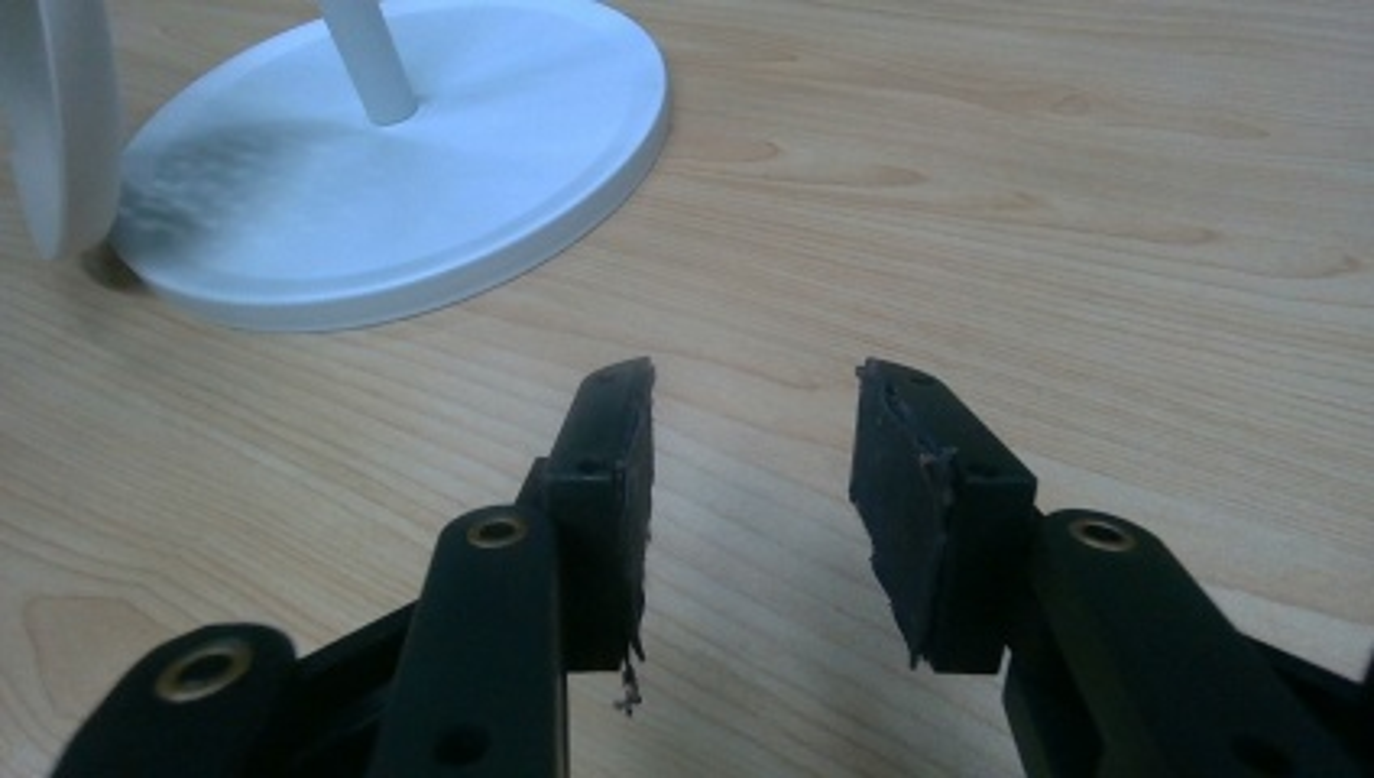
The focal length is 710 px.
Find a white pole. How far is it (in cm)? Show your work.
Position in the image: (384, 76)
Opposite edges: (346, 66), (394, 47)
Span in pixels = √((394 − 346)² + (66 − 47)²) = 52 px
Actual span ≈ 1.8 cm
Depth = focal length × actual span ÷ span in pixels = 710 × 1.8 ÷ 52 = 24.6 cm
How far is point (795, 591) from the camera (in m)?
0.150
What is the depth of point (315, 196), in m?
0.241
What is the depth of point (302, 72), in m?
0.298
